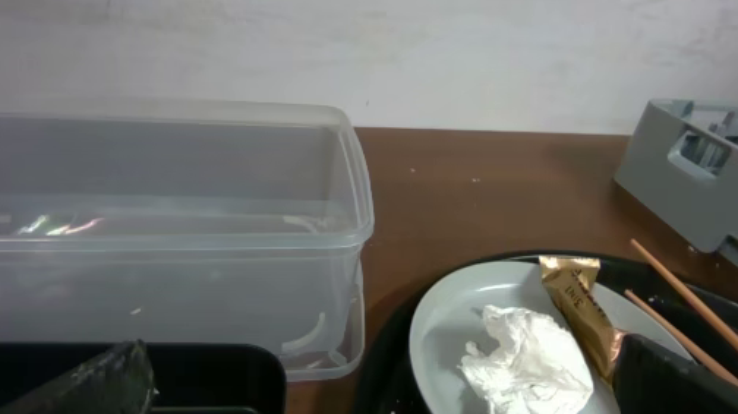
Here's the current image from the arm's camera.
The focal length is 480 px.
What's the distance to the point at (x=324, y=139) from the camera position in centimetres? Reply in plain English.
The camera sees the point at (x=324, y=139) at a depth of 38.6 cm.
Under 4.1 cm from the camera, the point at (x=95, y=363)?
no
Next: the point at (x=119, y=32) or the point at (x=220, y=313), which is closer to the camera? Reply in plain English.
Of the point at (x=119, y=32) and the point at (x=220, y=313), the camera is closer to the point at (x=220, y=313).
